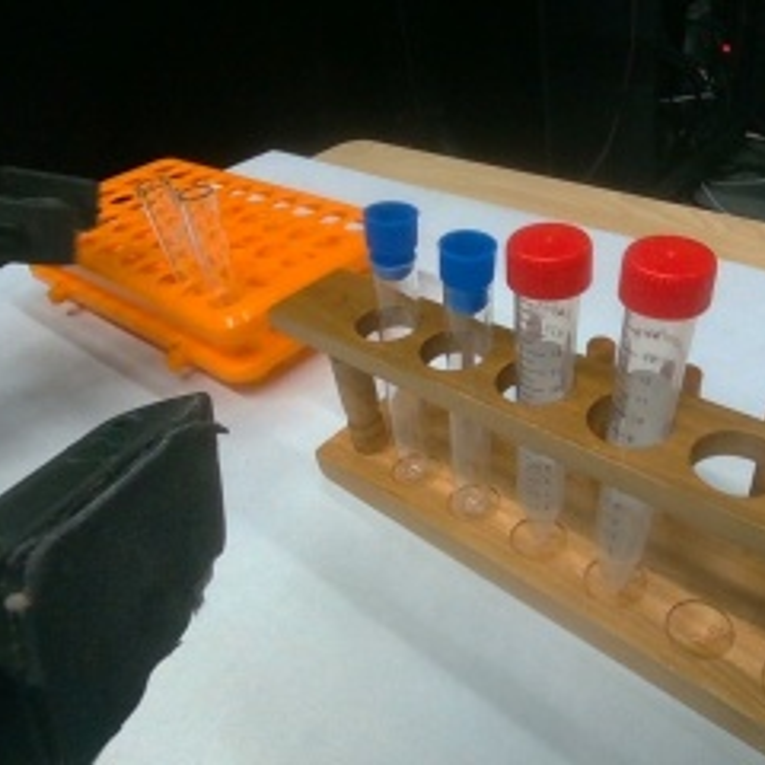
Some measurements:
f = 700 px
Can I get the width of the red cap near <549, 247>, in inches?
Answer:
I'd put it at 0.8 in.
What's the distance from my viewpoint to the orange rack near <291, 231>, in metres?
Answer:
About 0.385 m.
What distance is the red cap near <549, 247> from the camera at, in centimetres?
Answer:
16.2 cm, roughly.
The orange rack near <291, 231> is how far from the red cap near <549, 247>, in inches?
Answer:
They're about 10.2 in apart.
